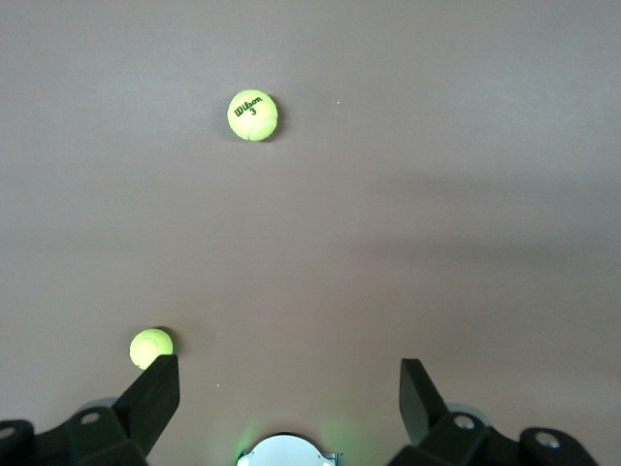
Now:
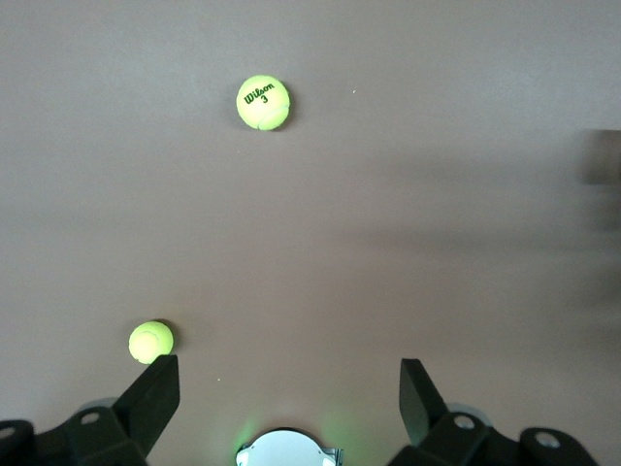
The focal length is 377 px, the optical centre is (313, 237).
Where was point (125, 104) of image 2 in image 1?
[124, 121]
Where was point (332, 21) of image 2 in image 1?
[315, 38]
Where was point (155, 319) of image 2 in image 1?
[155, 327]
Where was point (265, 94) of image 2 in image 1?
[253, 107]
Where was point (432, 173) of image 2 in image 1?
[417, 177]
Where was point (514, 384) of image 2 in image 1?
[509, 383]
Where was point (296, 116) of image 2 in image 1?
[285, 126]
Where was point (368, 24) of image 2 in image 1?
[349, 39]
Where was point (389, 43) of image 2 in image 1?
[370, 56]
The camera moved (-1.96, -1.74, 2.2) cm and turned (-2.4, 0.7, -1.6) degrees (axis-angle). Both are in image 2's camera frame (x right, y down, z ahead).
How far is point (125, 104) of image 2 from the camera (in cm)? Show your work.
In image 1: (124, 121)
Lens distortion: small
Corrected for the turn = (124, 121) rotated by (2.4, -0.7, 1.6) degrees = (119, 97)
Shift in y = 97 − 104 = -7 px, too small to triangulate
Depth by eye ≈ 52.6 cm
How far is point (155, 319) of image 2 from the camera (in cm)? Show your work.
In image 1: (155, 327)
Lens distortion: small
Corrected for the turn = (155, 327) rotated by (2.4, -0.7, 1.6) degrees = (149, 306)
Shift in y = 306 − 319 = -13 px
Pixels from centre = 306 − 237 = 69 px
Depth = (focal length × move down − pixels from centre × move ahead) ÷ shift = (377 × (-1.74) − 69 × 2.2) ÷ (-13) = (-655.98 − 151.8) ÷ (-13) = -807.78 ÷ (-13) = 62.1 cm
